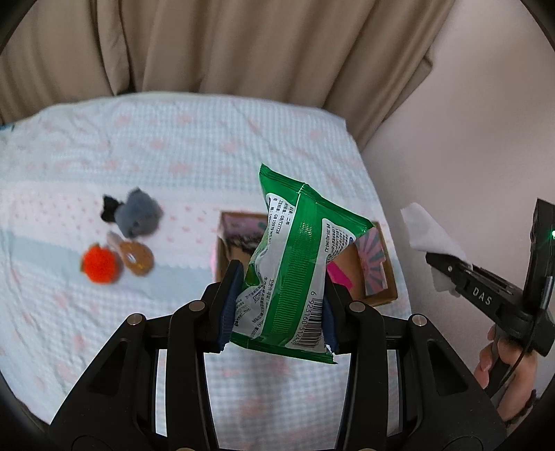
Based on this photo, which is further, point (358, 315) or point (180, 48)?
point (180, 48)

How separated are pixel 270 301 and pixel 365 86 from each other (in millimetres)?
879

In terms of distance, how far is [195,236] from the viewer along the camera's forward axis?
0.403 metres

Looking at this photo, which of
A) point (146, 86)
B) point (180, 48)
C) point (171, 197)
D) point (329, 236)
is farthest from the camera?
point (146, 86)

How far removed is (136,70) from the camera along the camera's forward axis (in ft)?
1.778

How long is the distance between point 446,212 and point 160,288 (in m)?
0.745

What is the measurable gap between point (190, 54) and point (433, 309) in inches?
45.31

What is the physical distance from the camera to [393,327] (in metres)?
0.065

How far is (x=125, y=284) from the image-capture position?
0.313 m

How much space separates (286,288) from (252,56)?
0.756m

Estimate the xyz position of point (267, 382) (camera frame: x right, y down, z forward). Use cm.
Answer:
(-1.7, 30.1, 29.1)

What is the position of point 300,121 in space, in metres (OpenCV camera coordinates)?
(0.071, -0.286, 0.623)

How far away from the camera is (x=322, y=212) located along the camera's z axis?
0.343 ft

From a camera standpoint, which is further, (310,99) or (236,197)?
(310,99)

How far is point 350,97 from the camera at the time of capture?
2.477 ft

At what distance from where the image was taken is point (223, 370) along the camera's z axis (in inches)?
11.33

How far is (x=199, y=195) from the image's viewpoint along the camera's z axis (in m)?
0.448

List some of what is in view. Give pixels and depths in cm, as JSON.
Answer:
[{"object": "cardboard box", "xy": [378, 274], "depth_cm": 38.3}, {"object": "bed", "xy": [208, 145], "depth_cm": 51.7}]
